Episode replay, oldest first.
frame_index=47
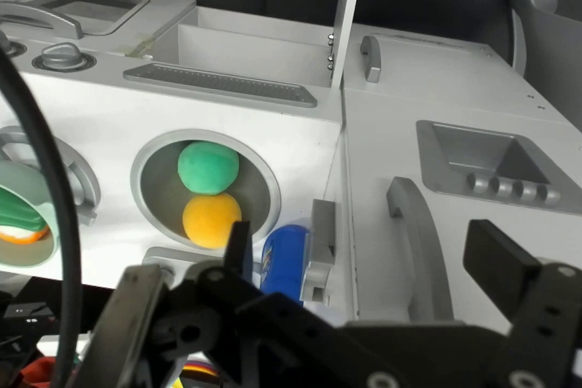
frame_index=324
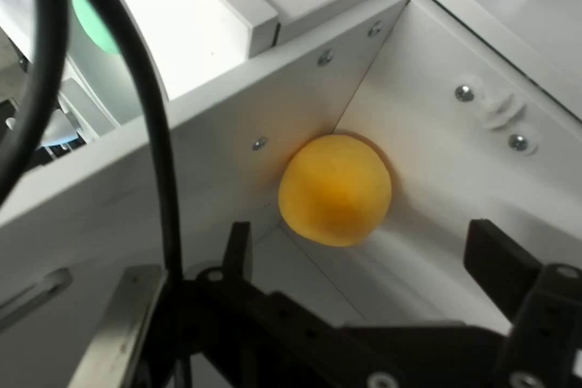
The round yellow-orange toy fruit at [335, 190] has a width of 6.6 cm.
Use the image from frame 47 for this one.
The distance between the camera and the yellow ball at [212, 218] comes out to 42.9 cm.
